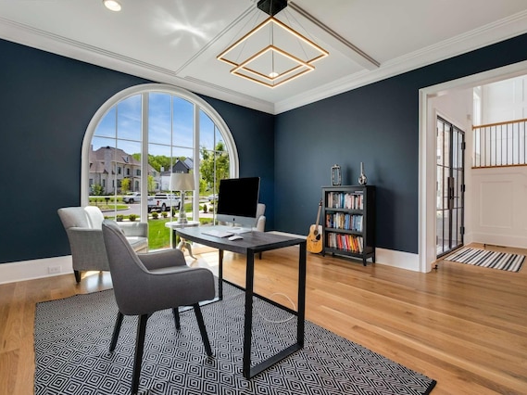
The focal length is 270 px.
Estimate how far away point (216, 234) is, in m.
1.951
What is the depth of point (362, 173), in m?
3.972
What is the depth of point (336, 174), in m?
4.344
